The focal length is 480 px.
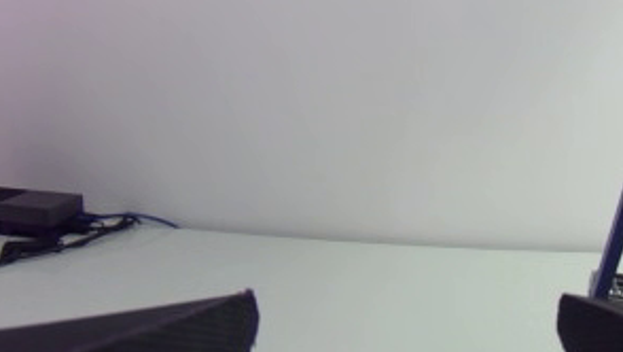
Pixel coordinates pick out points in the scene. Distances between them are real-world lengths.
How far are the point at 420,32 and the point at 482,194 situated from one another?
28.8cm

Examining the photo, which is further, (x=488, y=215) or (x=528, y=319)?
(x=488, y=215)

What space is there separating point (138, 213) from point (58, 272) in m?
0.26

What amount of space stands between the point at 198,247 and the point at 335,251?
0.723 feet

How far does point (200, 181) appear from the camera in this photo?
2.713 ft

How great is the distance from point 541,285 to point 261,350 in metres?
0.41

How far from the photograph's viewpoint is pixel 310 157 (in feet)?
2.61

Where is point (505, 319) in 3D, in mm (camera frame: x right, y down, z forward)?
(222, 169, 510)

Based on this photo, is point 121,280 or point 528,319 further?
point 121,280

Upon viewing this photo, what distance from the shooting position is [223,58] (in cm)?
78.2

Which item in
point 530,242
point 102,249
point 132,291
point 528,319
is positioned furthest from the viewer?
point 530,242

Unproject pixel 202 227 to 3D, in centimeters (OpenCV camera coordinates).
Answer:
(-19.8, 9.1, 84.4)

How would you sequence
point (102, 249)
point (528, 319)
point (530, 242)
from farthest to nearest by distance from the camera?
1. point (530, 242)
2. point (102, 249)
3. point (528, 319)

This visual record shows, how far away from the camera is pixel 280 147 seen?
0.80m

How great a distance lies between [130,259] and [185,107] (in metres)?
0.28

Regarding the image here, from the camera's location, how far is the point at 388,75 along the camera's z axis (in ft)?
2.47

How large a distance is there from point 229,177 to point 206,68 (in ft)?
0.61

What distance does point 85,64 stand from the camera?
817mm

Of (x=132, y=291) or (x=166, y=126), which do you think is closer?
(x=132, y=291)

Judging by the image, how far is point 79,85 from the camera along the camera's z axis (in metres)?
0.83

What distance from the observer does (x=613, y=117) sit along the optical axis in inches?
27.98

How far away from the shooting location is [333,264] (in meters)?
0.69

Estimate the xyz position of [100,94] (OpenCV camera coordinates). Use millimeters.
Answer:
(-395, -149, 823)
